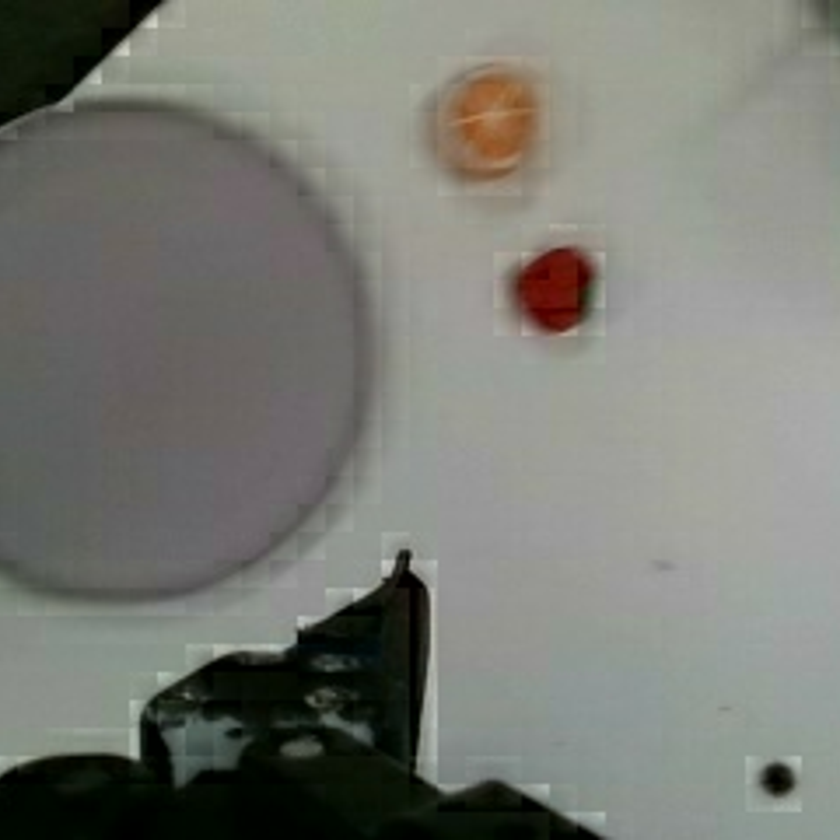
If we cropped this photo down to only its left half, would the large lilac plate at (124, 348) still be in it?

yes

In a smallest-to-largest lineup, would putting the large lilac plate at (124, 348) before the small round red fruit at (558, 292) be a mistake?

yes

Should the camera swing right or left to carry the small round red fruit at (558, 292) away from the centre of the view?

left

